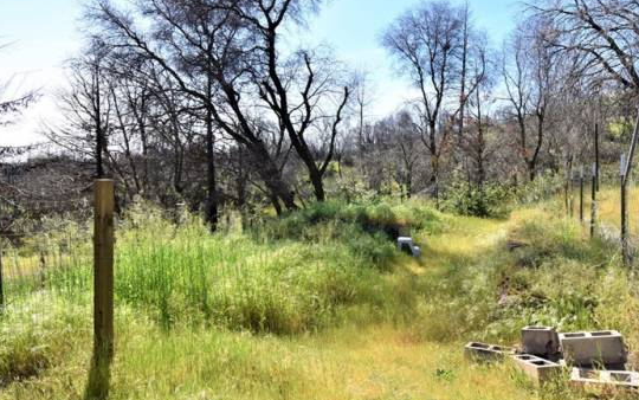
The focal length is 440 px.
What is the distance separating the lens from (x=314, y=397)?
124 inches

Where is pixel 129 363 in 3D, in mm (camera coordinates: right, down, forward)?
(-1359, 1193, 3403)

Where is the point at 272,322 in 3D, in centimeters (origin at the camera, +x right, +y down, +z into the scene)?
(-52, 143, 522)

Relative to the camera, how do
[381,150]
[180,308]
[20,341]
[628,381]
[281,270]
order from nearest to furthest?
[628,381], [20,341], [180,308], [281,270], [381,150]

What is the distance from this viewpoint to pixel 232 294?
5291mm

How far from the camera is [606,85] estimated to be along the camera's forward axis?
14.1 m

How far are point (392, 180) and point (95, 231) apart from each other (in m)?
29.3

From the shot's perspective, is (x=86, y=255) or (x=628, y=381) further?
(x=86, y=255)

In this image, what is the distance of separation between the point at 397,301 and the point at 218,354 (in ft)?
10.3

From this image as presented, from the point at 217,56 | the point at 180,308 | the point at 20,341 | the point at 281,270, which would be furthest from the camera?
the point at 217,56

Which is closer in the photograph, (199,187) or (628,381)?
(628,381)

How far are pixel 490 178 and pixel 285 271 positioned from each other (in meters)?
22.9

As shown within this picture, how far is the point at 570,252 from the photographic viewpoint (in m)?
5.79

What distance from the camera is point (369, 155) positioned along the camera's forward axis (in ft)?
118

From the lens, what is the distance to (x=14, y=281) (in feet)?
16.7

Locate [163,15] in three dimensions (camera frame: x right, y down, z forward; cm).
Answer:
(-508, -614, 1519)

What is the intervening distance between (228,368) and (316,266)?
3.12m

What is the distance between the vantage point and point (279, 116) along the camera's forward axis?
16326 mm

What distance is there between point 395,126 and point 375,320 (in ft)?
100

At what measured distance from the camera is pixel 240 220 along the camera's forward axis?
9117 mm

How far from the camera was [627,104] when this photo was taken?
11.2 metres

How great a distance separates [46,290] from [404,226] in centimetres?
896
